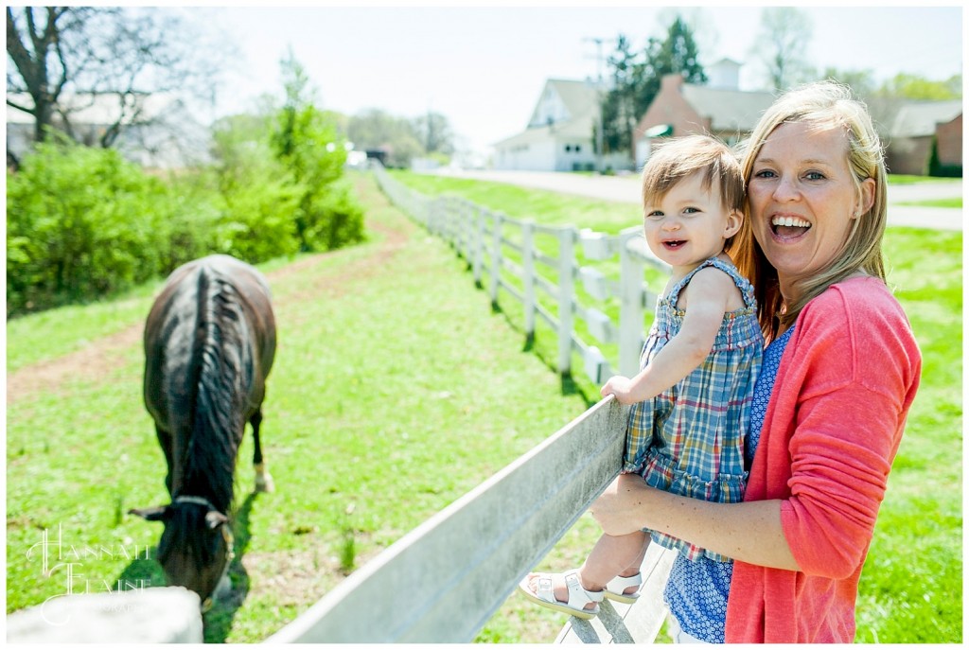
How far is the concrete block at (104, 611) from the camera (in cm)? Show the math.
Edges: (7, 616), (202, 616)
True size ≈ 23.3 cm
Size in the image = 202 − 7 = 195 px
Focal length ≈ 650 px
Depth = focal length × true size ÷ size in the image = 650 × 23.3 ÷ 195 = 77.7 cm
